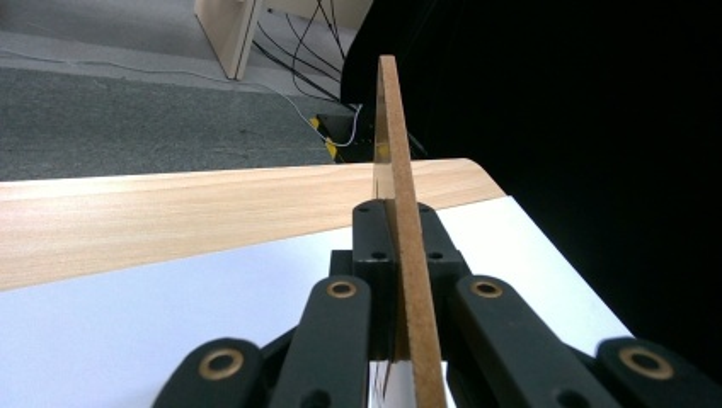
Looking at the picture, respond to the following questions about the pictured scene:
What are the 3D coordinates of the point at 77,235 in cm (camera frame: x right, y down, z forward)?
(-17.5, 1.9, 22.7)

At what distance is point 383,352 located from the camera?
0.280ft

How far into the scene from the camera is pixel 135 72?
132.7cm

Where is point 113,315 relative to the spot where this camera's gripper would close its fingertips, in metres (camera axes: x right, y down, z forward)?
(-0.136, 0.050, 0.074)

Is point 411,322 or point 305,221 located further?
point 305,221

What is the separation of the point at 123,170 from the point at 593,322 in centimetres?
113.7

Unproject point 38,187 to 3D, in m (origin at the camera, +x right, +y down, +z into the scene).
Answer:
(-0.207, -0.011, 0.236)

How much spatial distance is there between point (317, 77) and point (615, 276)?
5.099ft

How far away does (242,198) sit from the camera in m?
0.305

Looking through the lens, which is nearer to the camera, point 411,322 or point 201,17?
point 411,322

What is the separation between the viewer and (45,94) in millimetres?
1081

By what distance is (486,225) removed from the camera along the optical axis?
399 mm

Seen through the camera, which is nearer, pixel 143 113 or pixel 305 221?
pixel 305 221

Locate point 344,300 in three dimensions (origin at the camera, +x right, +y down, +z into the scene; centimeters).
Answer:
(-0.3, 1.8, 6.9)

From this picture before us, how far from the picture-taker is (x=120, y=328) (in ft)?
0.608

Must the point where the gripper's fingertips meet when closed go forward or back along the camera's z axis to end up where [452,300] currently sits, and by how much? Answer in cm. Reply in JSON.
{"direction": "back", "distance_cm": 4.2}

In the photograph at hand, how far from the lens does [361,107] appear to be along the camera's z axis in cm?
152.7

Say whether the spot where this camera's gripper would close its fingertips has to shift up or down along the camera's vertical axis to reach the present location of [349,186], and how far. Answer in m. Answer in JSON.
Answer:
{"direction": "up", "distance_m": 0.026}

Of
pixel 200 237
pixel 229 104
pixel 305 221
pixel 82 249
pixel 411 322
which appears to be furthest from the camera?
pixel 229 104

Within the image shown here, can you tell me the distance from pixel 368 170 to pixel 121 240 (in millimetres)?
247

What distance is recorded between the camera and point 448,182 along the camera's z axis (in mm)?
468

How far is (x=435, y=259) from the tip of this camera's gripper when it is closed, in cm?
3.3

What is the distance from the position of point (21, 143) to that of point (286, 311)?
44.00 inches

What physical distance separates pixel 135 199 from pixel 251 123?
1.224m

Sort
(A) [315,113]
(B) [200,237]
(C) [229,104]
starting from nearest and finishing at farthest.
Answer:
(B) [200,237], (C) [229,104], (A) [315,113]

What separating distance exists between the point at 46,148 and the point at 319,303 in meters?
1.231

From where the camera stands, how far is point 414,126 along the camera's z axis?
1.554 meters
